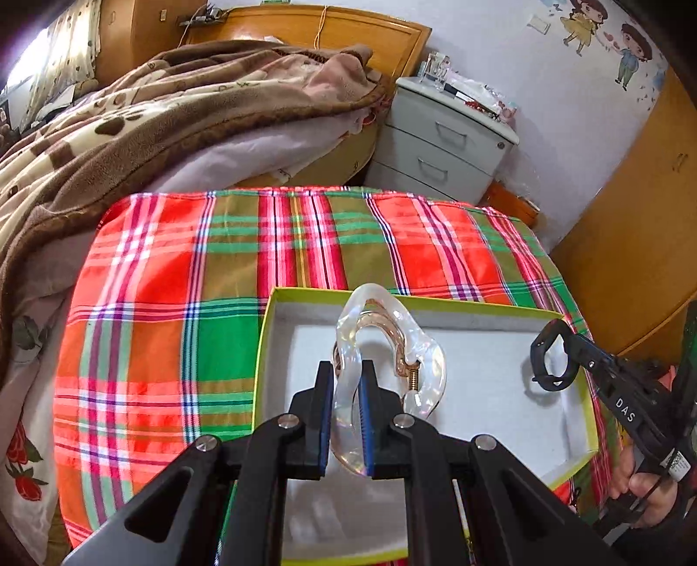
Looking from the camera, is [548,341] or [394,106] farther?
[394,106]

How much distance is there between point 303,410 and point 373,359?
9.5cm

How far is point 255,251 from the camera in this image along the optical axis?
7.81 inches

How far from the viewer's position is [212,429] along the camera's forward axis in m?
0.127

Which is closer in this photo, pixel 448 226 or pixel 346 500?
pixel 346 500

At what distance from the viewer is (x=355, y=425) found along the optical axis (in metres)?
0.092

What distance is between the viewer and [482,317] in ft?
0.640

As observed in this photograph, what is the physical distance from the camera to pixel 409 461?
0.204 feet

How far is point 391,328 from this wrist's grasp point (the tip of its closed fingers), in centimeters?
3.1

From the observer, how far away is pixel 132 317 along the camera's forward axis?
142 millimetres

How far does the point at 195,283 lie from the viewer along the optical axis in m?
0.171

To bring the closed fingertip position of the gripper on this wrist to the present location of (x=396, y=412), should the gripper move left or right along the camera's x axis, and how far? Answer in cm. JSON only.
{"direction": "right", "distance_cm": 1.8}

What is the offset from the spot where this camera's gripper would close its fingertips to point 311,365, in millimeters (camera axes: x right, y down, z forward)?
(-20, 7, 32)

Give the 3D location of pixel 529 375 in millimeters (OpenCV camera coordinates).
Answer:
(169, 70, 195)

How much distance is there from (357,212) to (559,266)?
129.5 cm

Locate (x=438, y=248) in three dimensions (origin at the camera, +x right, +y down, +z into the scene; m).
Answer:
(0.091, -0.049, 0.243)

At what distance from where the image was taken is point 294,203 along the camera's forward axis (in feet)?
0.790

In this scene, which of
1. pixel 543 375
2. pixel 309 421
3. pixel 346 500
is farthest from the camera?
pixel 543 375

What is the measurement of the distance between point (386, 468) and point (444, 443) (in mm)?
20

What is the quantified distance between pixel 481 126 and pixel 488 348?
2.357ft

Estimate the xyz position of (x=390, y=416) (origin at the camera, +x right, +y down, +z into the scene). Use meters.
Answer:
(0.015, 0.038, 0.081)

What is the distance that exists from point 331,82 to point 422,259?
25.02 inches

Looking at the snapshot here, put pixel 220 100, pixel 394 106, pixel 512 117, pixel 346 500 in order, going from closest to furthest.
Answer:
pixel 346 500
pixel 220 100
pixel 394 106
pixel 512 117

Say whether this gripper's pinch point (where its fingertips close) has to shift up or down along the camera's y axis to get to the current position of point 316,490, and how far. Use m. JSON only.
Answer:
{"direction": "down", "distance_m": 0.071}

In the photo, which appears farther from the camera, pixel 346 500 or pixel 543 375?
pixel 543 375

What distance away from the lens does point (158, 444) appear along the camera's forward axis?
0.110 meters

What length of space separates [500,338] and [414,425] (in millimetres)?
181
